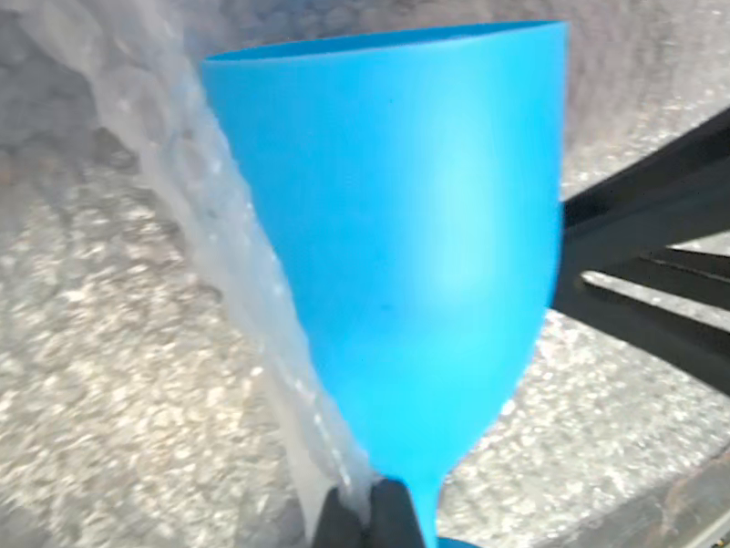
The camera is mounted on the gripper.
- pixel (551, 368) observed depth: 24 cm
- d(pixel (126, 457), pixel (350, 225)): 11 cm
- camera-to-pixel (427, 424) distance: 12 cm
